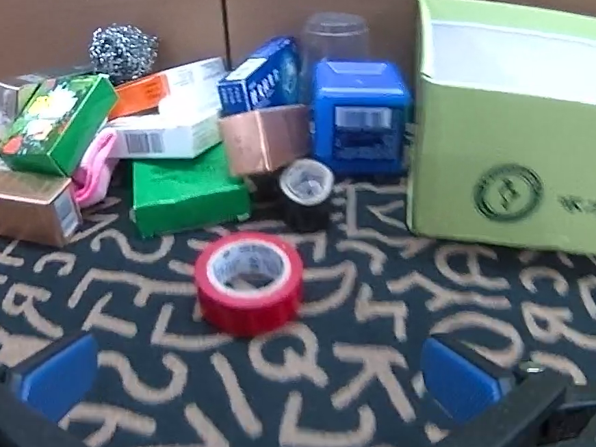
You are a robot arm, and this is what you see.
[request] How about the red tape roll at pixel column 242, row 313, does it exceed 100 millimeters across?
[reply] Nope.
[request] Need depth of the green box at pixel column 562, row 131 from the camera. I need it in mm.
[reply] 199 millimeters.
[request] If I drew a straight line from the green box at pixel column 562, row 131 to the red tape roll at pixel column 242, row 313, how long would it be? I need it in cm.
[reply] 16.2 centimeters.
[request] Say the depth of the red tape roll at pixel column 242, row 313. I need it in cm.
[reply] 20.0 centimeters.
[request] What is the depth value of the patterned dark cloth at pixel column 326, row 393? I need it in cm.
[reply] 18.1 centimeters.
